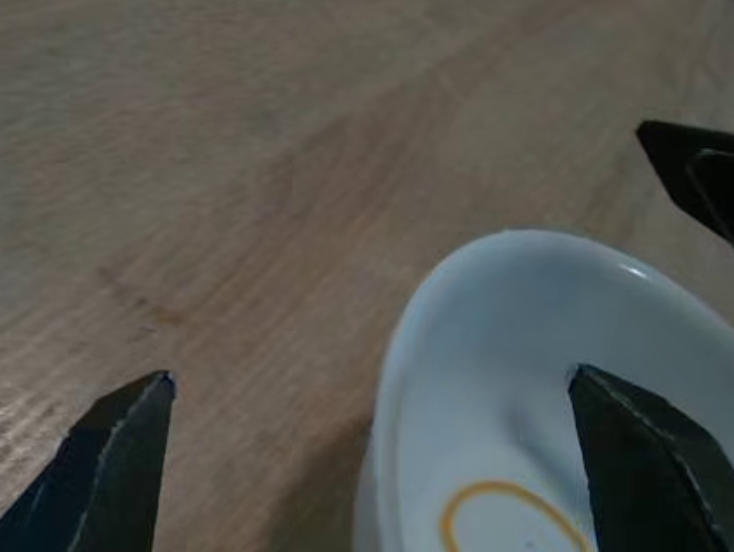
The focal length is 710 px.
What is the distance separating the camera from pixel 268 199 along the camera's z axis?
0.213m

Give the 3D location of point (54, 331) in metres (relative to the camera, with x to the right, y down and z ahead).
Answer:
(-0.069, 0.012, 0.150)

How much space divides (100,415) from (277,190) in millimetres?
140

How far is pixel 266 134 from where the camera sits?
231mm

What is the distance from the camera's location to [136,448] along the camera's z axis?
8.5cm

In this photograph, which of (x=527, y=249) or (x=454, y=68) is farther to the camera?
(x=454, y=68)

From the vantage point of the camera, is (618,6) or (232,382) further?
(618,6)

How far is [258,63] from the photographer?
251mm

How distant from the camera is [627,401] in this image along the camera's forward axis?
0.317 feet

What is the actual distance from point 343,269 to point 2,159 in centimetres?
9.8

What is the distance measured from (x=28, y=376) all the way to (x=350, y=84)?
17.7 centimetres

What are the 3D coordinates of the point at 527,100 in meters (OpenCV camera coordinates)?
(0.077, -0.085, 0.355)

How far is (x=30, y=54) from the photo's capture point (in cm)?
19.2

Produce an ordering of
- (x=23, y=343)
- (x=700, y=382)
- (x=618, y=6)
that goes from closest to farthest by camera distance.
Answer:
(x=23, y=343) < (x=700, y=382) < (x=618, y=6)

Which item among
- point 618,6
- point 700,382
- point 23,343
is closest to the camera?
point 23,343

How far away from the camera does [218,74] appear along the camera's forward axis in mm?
234

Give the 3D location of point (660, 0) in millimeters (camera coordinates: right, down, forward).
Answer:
(226, -213, 578)

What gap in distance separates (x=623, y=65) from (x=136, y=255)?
0.377 m

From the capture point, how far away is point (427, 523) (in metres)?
0.170

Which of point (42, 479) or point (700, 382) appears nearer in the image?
point (42, 479)

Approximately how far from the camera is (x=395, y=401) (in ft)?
0.403

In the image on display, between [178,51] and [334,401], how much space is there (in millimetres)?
128

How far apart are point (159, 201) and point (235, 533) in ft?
0.297
